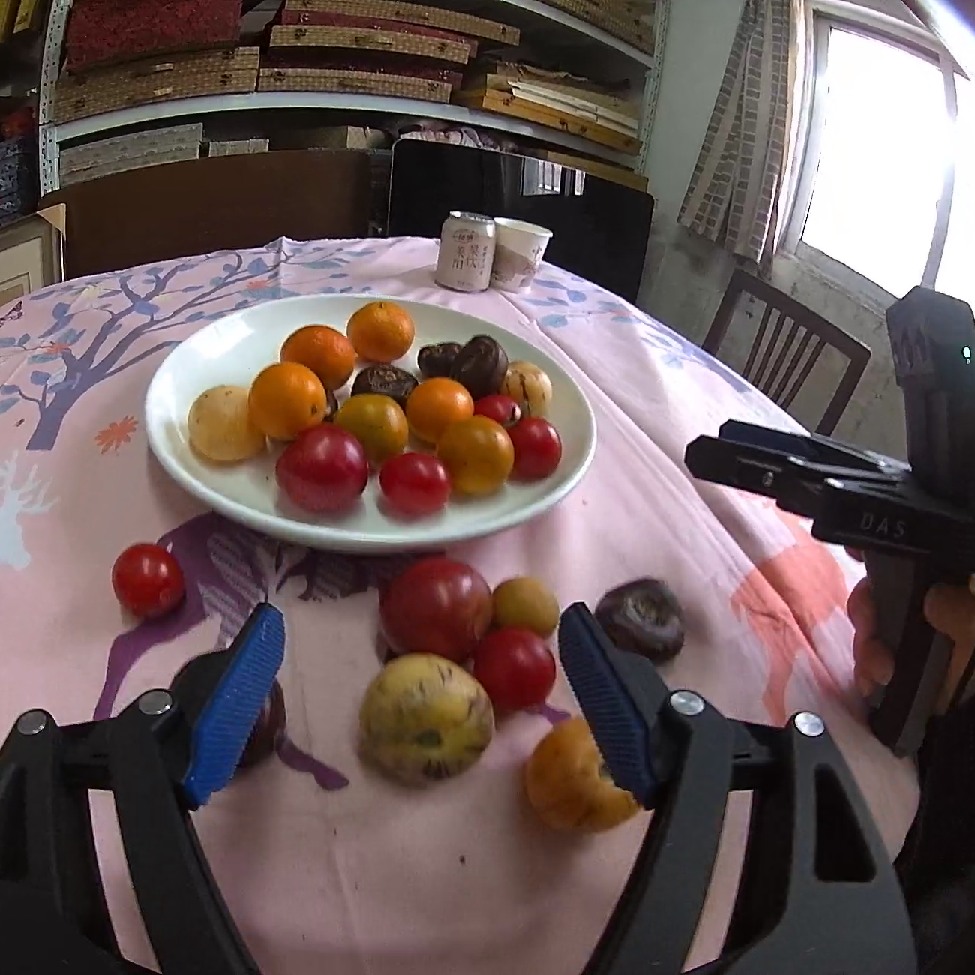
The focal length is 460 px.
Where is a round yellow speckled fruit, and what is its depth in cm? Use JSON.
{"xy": [424, 712], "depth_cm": 11.6}
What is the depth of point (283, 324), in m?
0.32
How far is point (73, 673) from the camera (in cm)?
13.4
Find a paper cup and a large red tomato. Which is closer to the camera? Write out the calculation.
Paper cup: at (520, 245), depth ≈ 47.8 cm
Large red tomato: at (436, 607), depth ≈ 14.8 cm
Depths: 14.8 < 47.8
Closer to the camera: large red tomato
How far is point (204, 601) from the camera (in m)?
0.17
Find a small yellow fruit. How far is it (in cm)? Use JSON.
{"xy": [524, 604], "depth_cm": 16.5}
